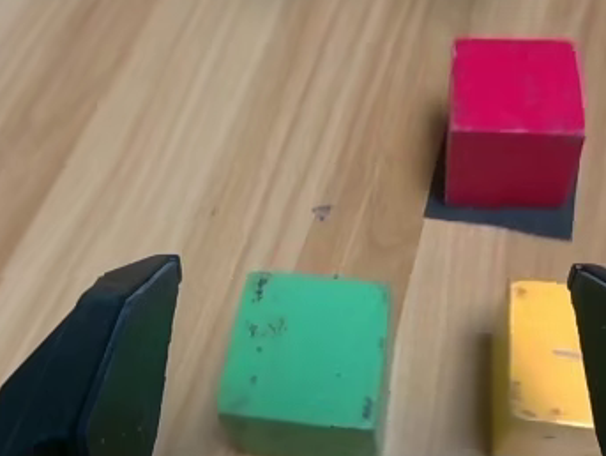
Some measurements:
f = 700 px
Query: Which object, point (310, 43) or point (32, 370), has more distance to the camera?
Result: Point (310, 43)
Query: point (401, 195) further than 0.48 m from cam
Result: No
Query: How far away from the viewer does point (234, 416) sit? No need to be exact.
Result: 0.17 m
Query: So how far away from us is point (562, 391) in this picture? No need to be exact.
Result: 0.16 m
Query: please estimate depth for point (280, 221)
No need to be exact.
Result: 0.24 m
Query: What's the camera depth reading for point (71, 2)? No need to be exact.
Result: 0.33 m
